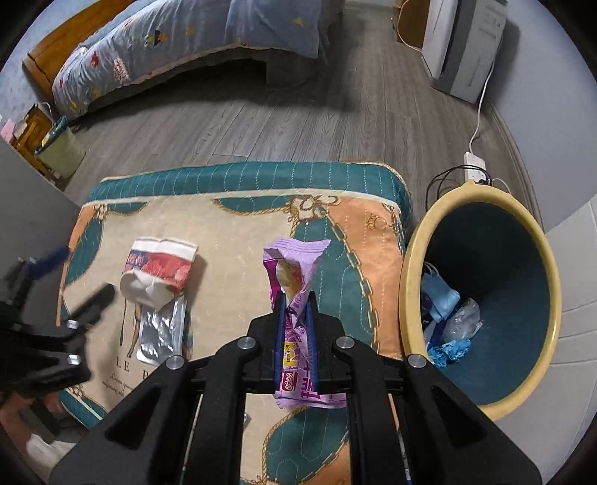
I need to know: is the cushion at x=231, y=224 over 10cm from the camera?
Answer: Yes.
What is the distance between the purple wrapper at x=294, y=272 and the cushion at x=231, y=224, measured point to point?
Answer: 13.7cm.
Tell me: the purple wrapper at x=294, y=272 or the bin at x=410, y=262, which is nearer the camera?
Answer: The purple wrapper.
